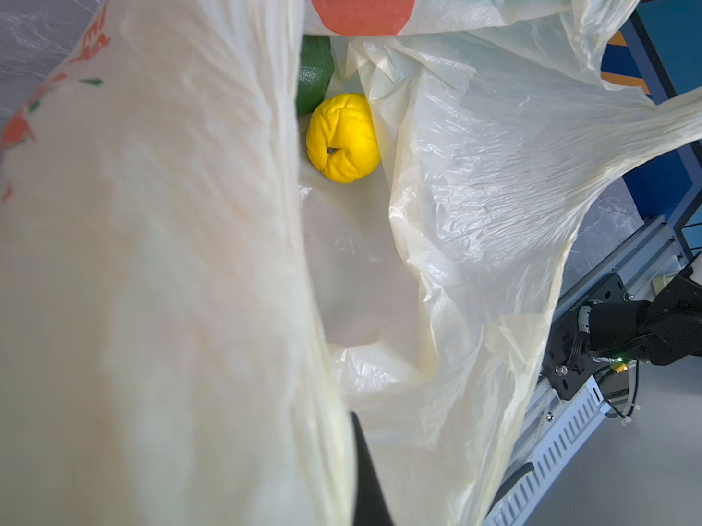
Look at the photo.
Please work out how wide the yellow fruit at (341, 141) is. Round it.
0.06m.
